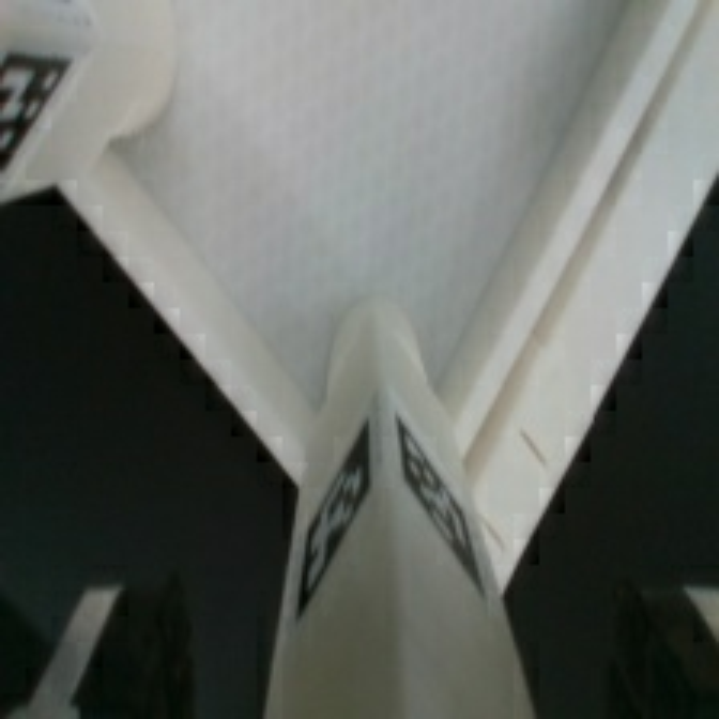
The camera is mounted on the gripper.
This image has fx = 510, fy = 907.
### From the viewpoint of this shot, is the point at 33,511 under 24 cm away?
Yep.

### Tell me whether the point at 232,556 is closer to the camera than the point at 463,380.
Nope.

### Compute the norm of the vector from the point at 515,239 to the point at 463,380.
~3.4 cm.

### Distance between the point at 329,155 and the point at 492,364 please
~6.5 cm.

